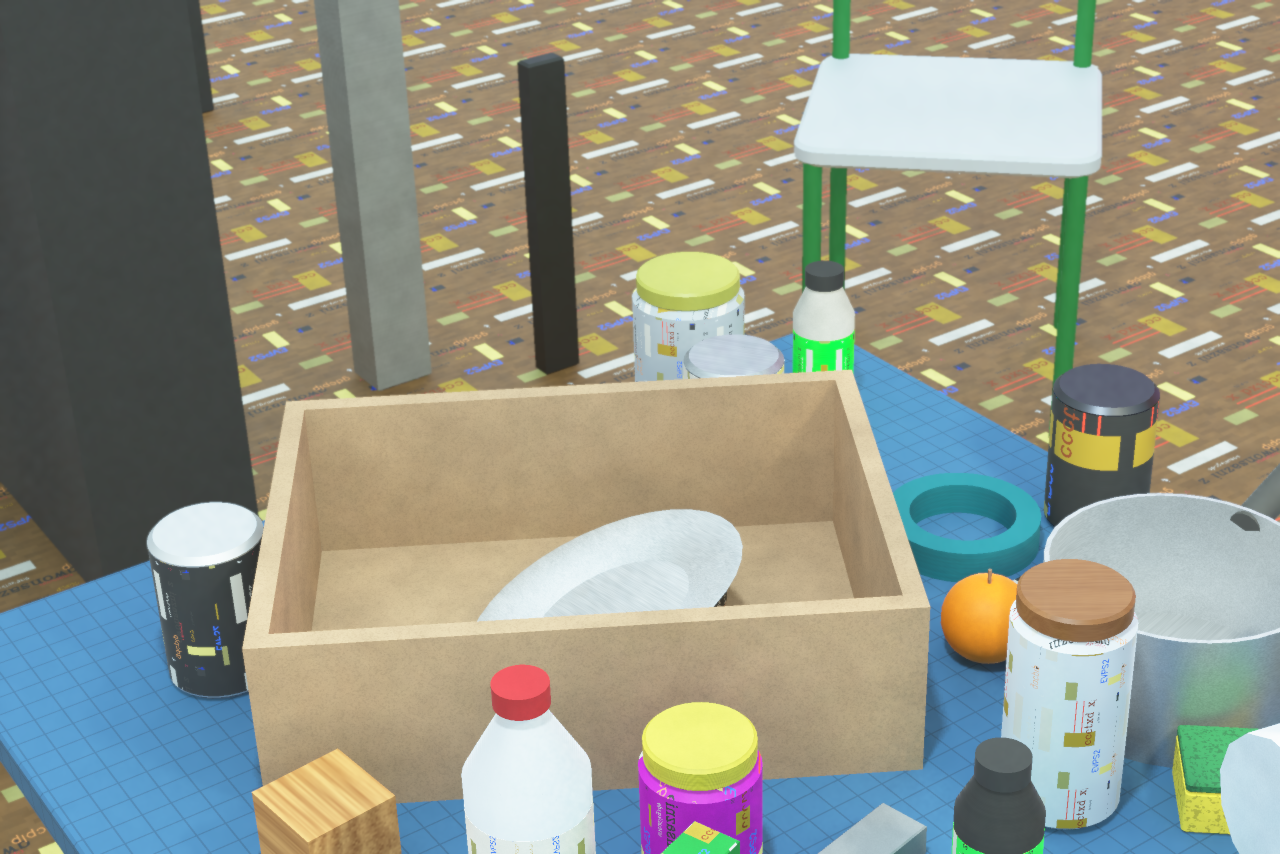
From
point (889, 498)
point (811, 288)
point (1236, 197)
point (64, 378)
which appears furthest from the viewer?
point (1236, 197)

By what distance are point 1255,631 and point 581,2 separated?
155.61 inches

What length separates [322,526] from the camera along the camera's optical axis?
58.75 inches

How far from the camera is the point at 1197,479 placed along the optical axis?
9.983 feet

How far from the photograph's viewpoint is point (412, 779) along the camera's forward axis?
4.098ft

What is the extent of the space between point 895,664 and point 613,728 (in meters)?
0.172

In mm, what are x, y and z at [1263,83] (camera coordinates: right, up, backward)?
(1344, 740, -4468)

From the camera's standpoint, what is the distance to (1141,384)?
4.798 feet

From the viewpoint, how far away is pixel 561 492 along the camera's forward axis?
149.1 cm

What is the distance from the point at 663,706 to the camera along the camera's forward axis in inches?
48.61

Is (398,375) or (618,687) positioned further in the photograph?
(398,375)

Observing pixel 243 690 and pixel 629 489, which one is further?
pixel 629 489

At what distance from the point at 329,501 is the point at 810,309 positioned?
40.3 cm

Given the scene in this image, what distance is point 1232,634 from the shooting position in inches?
54.23

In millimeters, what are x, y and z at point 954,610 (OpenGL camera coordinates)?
(204, -119, -1344)

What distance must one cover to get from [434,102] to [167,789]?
337.6 cm

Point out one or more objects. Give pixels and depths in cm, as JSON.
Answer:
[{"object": "bottle", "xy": [527, 775], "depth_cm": 104.5}]

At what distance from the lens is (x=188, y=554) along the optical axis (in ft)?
4.279
